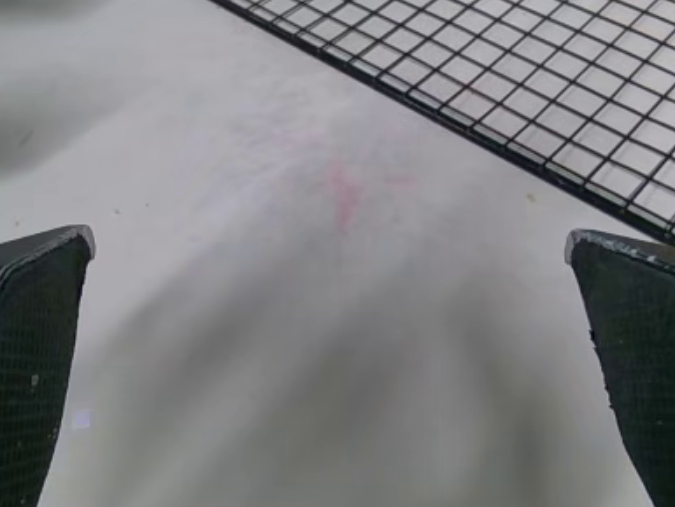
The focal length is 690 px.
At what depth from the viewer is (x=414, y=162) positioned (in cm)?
22.1

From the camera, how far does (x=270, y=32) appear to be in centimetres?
26.3

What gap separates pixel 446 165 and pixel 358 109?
0.126 feet

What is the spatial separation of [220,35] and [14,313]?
8.27 inches

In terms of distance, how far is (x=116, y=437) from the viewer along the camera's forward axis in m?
0.17

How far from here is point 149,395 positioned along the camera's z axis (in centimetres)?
17.3

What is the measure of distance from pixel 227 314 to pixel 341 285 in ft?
0.11

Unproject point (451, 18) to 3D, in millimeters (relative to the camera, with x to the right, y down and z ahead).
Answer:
(43, -90, 264)

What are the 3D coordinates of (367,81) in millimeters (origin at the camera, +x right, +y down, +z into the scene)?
(10, -61, 246)

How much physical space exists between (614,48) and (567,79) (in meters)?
0.03

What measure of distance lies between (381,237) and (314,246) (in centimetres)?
1.9

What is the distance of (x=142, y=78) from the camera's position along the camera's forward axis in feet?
0.82

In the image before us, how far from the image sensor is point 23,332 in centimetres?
7.6

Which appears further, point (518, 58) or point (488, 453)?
point (518, 58)

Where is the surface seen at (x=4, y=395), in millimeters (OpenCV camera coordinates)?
(-35, 15, 71)

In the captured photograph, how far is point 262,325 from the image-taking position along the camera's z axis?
18.5cm

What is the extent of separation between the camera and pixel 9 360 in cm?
7.2

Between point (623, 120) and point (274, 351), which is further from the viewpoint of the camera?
point (623, 120)

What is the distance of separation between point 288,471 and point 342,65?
0.15 meters

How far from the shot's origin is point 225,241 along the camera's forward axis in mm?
204
